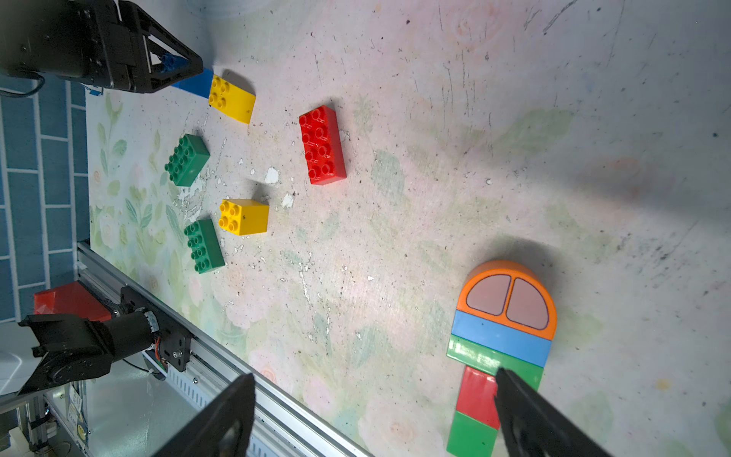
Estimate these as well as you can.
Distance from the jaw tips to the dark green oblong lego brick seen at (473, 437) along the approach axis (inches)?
2.1 in.
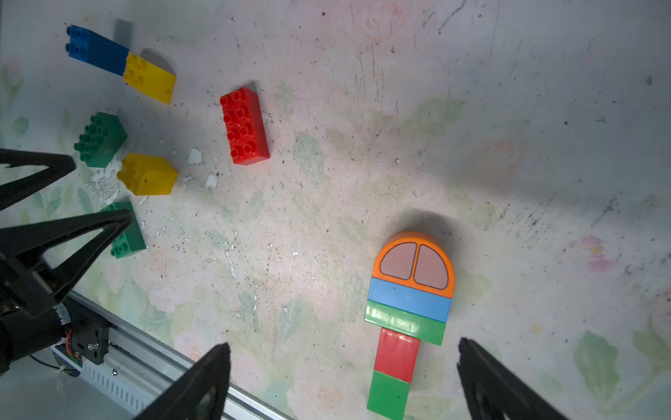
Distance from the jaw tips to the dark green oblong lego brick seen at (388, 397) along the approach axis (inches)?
2.2 in.
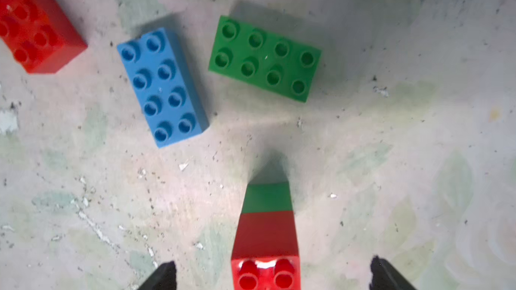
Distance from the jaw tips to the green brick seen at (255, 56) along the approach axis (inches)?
3.7 in.
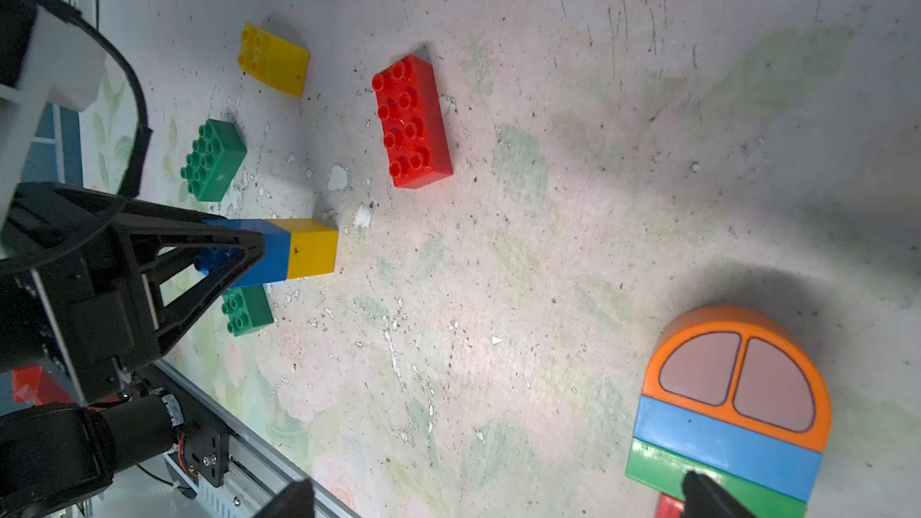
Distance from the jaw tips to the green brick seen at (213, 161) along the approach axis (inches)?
10.8 in.
